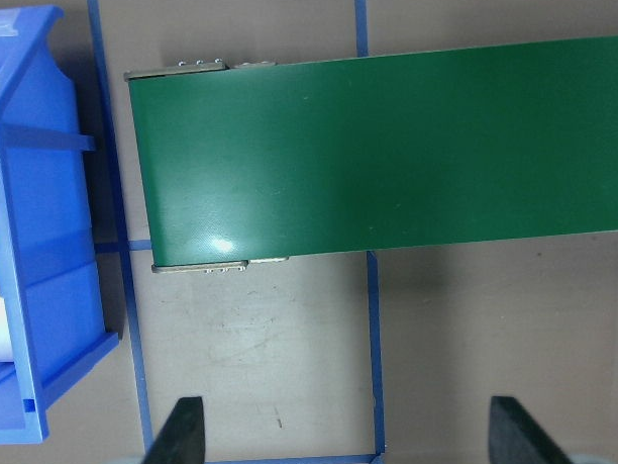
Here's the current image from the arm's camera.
farther from viewpoint the spot at pixel [561, 143] vs the spot at pixel [256, 279]: the spot at pixel [256, 279]
the spot at pixel [96, 261] ↔ the spot at pixel [470, 392] distance: 392 millimeters
deeper of the spot at pixel [409, 145] and the spot at pixel [263, 59]: the spot at pixel [263, 59]
viewer distance to the spot at pixel [470, 392]: 469 millimeters
the spot at pixel [316, 459] camera range: 484 millimeters
the spot at pixel [96, 261] depth: 456 millimeters
Distance (the spot at pixel [263, 59], the spot at pixel [561, 143]): 263 millimeters
